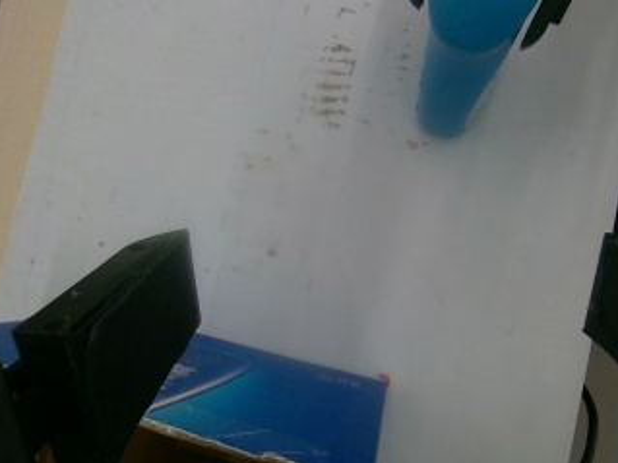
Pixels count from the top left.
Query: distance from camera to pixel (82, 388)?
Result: 6.3 centimetres
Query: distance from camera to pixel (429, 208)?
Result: 32.9 centimetres
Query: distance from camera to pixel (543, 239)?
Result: 30.9 centimetres
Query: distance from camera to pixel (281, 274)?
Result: 35.1 centimetres
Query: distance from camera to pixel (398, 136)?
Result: 33.9 centimetres
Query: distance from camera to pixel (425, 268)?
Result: 32.6 centimetres
